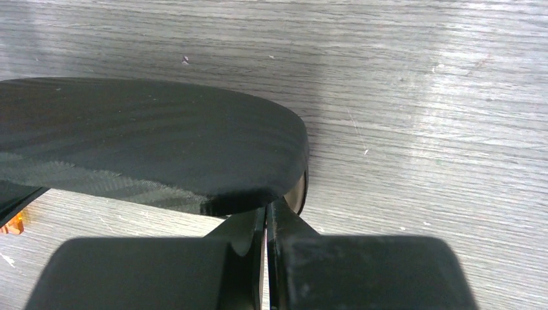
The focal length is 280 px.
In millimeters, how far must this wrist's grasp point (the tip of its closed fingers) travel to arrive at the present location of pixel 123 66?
103

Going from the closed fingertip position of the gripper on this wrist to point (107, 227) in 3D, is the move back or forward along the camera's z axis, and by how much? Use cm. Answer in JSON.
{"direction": "forward", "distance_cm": 6.2}

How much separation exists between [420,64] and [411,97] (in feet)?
0.05

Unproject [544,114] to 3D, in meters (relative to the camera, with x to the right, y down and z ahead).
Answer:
(0.115, -0.018, 0.117)

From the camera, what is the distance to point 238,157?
88 mm

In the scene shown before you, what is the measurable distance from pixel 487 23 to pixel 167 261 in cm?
13.9

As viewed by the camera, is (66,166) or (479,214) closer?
(66,166)

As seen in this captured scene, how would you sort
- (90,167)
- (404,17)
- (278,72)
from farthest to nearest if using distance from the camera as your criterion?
(278,72)
(404,17)
(90,167)

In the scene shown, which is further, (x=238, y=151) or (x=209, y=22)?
(x=209, y=22)

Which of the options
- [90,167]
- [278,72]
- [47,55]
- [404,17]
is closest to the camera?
[90,167]

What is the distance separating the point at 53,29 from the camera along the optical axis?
152 millimetres

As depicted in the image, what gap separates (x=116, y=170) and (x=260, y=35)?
88 millimetres

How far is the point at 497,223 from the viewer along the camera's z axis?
14.1 cm

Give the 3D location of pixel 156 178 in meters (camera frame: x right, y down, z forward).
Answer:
(-0.031, 0.005, 0.076)

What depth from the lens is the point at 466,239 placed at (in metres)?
0.15

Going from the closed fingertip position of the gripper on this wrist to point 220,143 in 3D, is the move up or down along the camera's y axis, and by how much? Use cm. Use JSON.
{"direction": "up", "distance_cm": 2.3}

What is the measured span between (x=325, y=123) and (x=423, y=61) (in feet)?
0.16

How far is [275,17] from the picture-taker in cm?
12.4

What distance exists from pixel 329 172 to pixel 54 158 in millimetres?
118

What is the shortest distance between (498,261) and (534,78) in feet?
0.32

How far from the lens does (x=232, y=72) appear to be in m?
0.14

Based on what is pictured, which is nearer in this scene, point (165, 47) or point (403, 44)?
point (403, 44)

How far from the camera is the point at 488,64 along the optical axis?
11.4cm

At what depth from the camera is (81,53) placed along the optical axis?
154mm

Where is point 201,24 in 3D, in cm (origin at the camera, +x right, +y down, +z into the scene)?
(-3.3, -6.4, 13.3)

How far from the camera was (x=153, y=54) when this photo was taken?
0.474 feet

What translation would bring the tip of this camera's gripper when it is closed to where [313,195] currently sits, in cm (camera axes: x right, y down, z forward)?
(2.7, 0.3, 0.9)
